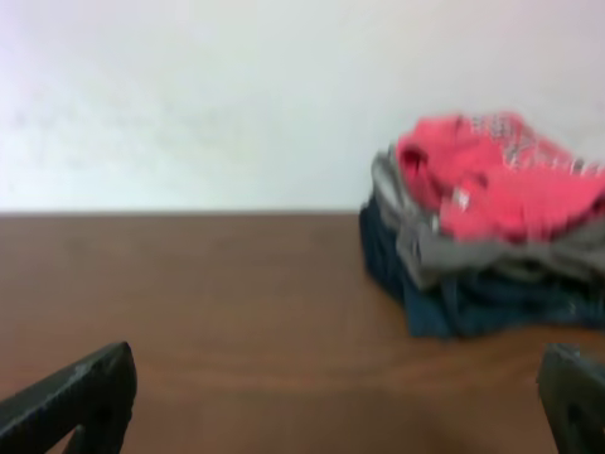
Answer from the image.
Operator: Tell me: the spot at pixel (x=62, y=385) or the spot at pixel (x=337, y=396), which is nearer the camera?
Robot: The spot at pixel (x=62, y=385).
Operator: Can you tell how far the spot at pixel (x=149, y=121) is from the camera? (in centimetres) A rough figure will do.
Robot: Approx. 59 cm.
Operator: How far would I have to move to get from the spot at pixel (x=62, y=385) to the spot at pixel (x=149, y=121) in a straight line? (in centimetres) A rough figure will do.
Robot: Approx. 57 cm.
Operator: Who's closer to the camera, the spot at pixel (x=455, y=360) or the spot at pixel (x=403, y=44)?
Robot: The spot at pixel (x=455, y=360).
